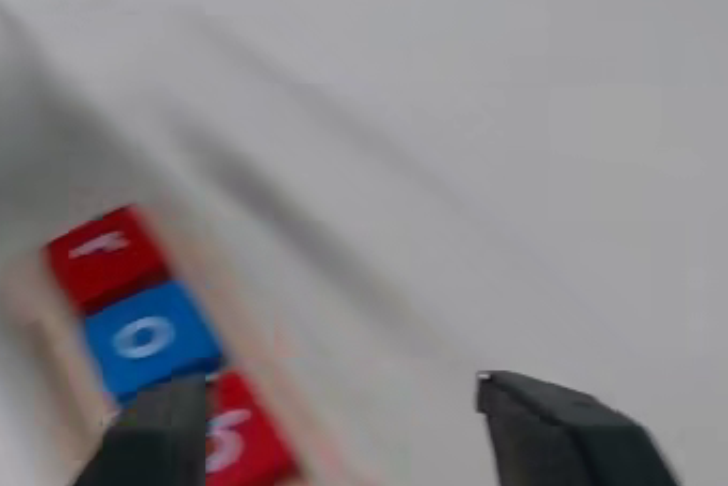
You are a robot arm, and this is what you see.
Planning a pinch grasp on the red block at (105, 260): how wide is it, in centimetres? 2.9
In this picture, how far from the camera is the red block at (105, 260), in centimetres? 23.1
